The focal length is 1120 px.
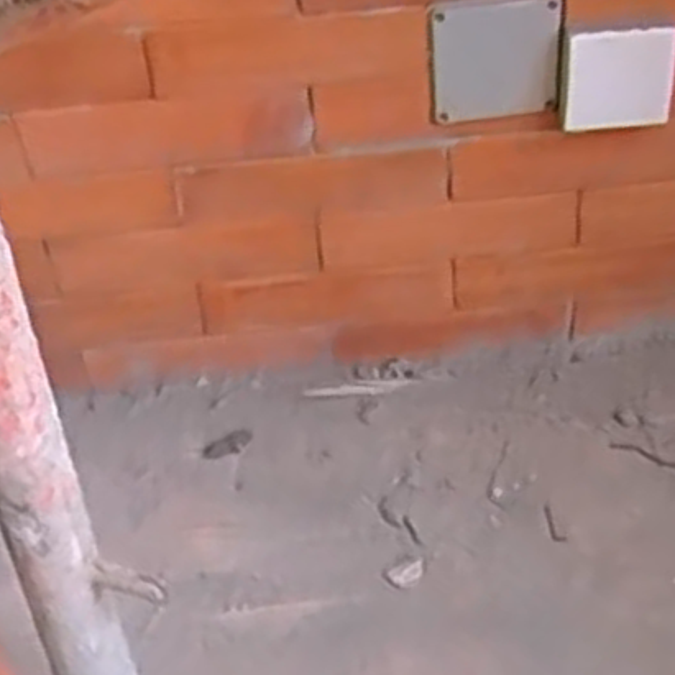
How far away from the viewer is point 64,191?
92.4cm

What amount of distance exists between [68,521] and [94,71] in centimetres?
40.7

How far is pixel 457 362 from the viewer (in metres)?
1.084

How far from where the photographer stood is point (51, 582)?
0.609 metres

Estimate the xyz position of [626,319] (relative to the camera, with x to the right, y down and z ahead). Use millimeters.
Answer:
(279, -17, 1072)

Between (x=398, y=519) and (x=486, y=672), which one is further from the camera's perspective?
(x=398, y=519)

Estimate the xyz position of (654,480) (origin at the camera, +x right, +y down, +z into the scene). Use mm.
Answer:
(274, 124, 965)

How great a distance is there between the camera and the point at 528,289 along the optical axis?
1.049m

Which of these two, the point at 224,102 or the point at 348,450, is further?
the point at 348,450

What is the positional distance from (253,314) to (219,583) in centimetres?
24.8

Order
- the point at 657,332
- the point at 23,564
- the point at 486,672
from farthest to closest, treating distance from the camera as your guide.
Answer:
the point at 657,332
the point at 486,672
the point at 23,564

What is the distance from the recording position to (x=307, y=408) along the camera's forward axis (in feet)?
3.416

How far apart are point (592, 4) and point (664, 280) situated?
309mm

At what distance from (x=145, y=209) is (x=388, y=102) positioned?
22.1 cm

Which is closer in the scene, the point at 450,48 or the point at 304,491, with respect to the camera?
the point at 450,48

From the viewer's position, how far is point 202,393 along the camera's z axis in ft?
3.500

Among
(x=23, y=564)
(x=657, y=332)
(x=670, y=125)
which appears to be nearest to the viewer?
(x=23, y=564)

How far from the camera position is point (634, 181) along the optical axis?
38.04 inches

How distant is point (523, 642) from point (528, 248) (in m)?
0.354

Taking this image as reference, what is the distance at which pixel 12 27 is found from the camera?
39.0cm

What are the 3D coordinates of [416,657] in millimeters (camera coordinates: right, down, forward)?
(59, 238, 845)

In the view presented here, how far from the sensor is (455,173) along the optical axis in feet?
3.118

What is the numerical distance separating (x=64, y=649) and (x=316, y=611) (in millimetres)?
278
